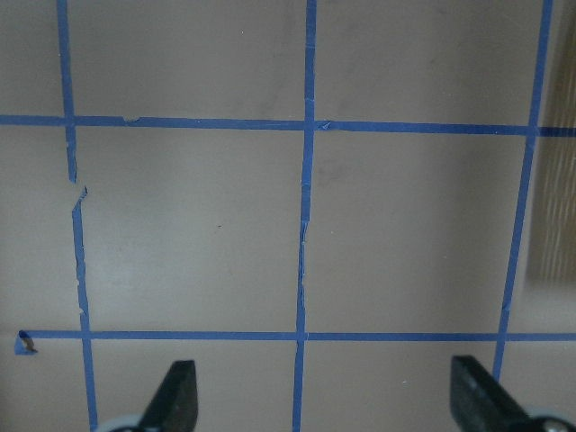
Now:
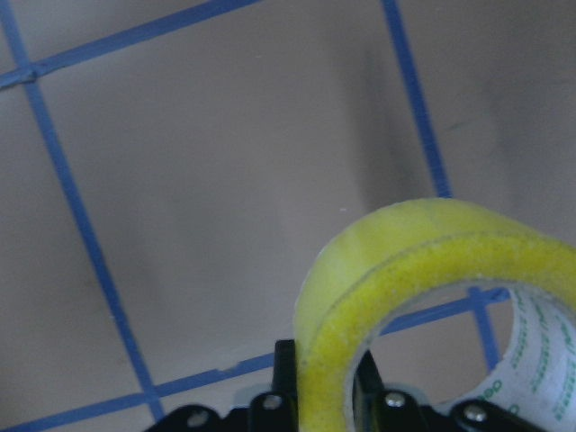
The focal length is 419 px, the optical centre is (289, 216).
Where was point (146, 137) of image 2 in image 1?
out of view
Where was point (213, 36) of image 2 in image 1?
out of view
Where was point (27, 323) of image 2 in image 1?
out of view
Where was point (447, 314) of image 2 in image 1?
[269, 130]
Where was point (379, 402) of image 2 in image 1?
on the gripper
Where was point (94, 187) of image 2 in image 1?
out of view
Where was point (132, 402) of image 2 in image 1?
[35, 122]
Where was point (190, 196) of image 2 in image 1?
out of view
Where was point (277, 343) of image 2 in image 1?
on the gripper
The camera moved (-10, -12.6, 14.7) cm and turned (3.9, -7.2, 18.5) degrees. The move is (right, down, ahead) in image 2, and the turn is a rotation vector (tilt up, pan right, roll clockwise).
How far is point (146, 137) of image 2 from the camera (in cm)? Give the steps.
Same point in image 1: out of view, so can't triangulate
Estimated depth ≈ 28.1 cm
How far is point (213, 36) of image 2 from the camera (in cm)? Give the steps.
Same point in image 1: out of view, so can't triangulate
Estimated depth ≈ 27.1 cm
